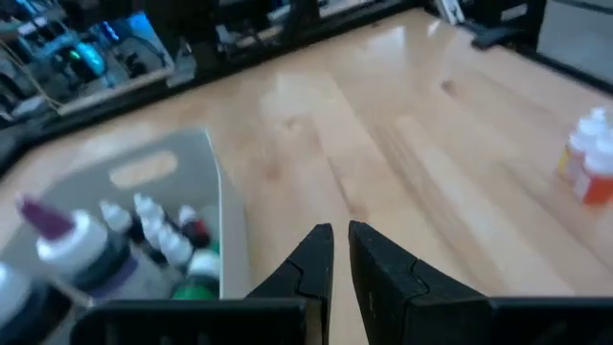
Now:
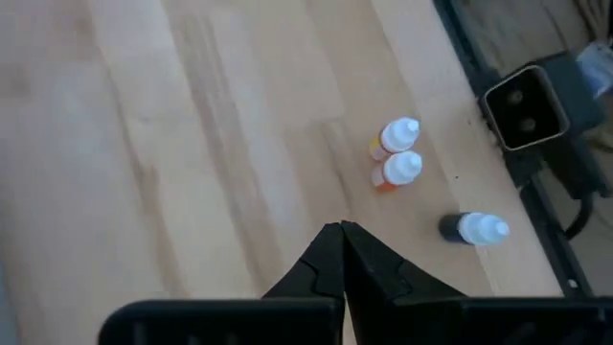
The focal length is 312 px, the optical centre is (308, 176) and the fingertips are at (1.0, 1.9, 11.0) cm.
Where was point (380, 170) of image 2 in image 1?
[580, 169]
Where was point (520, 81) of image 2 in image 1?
out of view
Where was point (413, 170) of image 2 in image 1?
out of view
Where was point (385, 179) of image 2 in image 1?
[590, 175]
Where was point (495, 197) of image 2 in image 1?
out of view
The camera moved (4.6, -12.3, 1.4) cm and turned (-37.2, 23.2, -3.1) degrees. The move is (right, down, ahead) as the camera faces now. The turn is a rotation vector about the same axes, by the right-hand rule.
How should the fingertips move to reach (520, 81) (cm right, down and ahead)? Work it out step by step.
In image 1: out of view, so can't triangulate
Depth ≈ 17.8 cm
Right of the camera ≈ 12.3 cm
Down from the camera ≈ -5.5 cm
Offset = (right, down, depth) - fingertips = (12.3, -5.5, 17.8) - (1.0, 1.9, 11.0) = (11.3, -7.4, 6.8) cm
Between the fingers? no
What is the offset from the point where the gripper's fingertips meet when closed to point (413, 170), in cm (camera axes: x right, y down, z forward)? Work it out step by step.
In image 1: out of view, so can't triangulate
Depth ≈ 15.7 cm
Right of the camera = (x - centre x) · depth / focal length = (413 - 308) · 15.7 / 312 = 5.3 cm
Down from the camera = (y - centre y) · depth / focal length = (170 - 176) · 15.7 / 312 = -0.3 cm
Offset = (right, down, depth) - fingertips = (5.3, -0.3, 15.7) - (1.0, 1.9, 11.0) = (4.3, -2.2, 4.7) cm
Between the fingers? no
